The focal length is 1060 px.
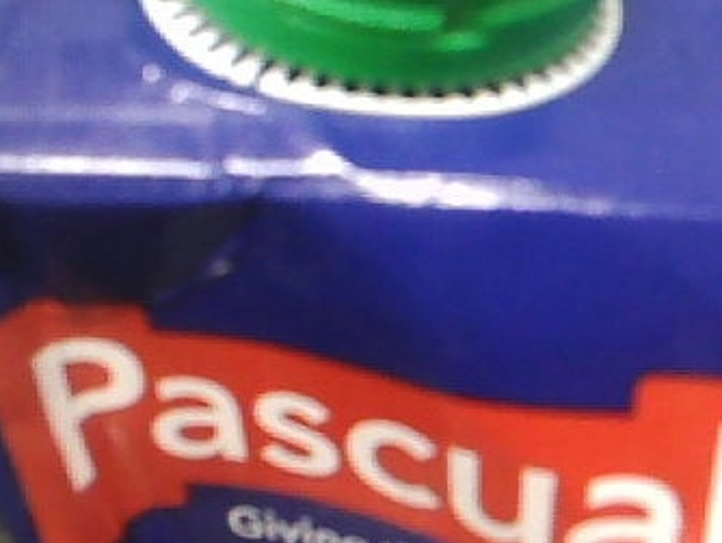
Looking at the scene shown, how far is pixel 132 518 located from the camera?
2.85 inches

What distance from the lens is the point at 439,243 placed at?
0.05m

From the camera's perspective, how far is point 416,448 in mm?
64

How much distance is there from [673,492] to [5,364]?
0.04 m

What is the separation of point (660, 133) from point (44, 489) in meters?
0.04

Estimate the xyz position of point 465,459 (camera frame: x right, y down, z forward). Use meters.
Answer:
(0.006, 0.011, 0.064)

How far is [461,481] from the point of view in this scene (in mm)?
65

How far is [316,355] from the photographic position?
61 mm

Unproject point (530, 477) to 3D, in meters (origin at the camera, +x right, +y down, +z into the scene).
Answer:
(0.010, 0.012, 0.063)

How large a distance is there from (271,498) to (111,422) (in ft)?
0.04

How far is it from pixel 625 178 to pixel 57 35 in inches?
1.27

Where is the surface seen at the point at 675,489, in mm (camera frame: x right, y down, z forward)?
(18, 13, 62)

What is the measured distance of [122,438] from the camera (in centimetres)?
6.7

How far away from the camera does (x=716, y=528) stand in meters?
0.06

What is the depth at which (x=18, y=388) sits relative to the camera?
64 millimetres

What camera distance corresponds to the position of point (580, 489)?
2.49 inches
